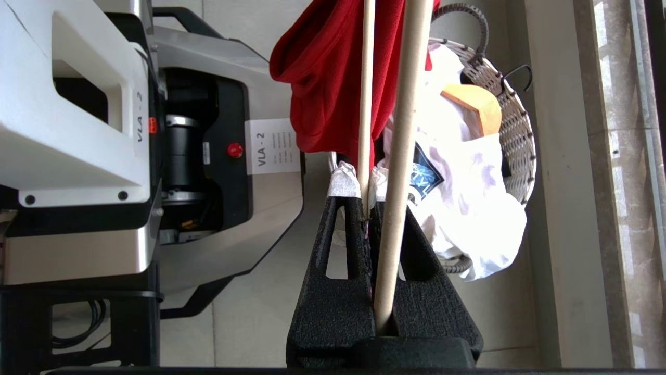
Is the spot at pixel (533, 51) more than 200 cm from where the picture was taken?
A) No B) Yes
A)
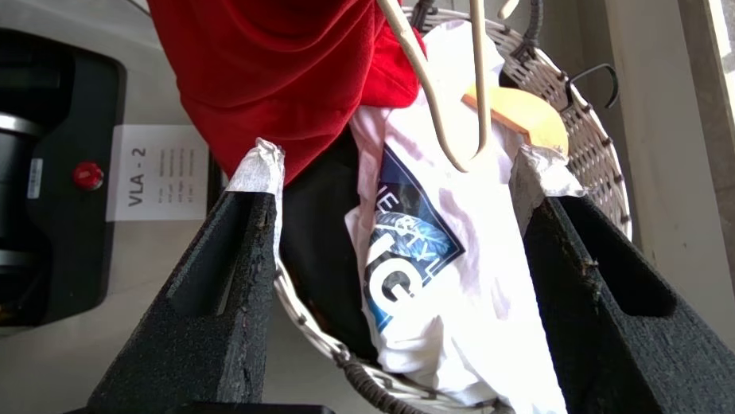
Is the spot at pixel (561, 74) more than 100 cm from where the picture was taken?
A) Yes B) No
B)
